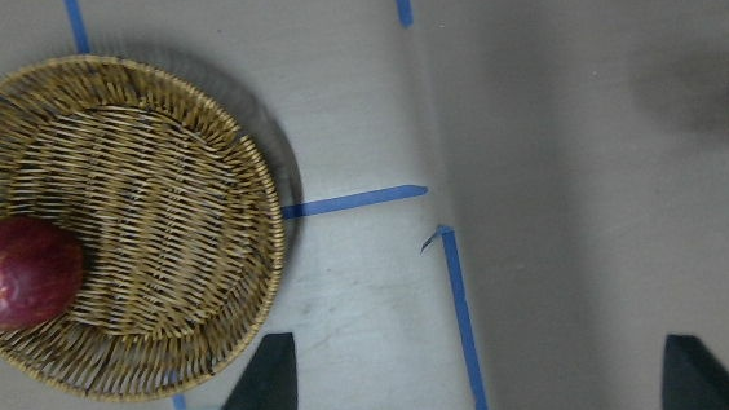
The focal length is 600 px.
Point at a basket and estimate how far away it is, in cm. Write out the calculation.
Position in the image: (119, 153)
Edge pixels: (142, 64), (142, 400)
Apparent size = 400 − 64 = 336 px
Real size ≈ 25.1 cm
Distance = focal length × real size ÷ apparent size = 600 × 25.1 ÷ 336 = 44.8 cm
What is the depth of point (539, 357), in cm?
47.6
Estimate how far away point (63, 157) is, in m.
0.451
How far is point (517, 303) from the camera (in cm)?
47.1
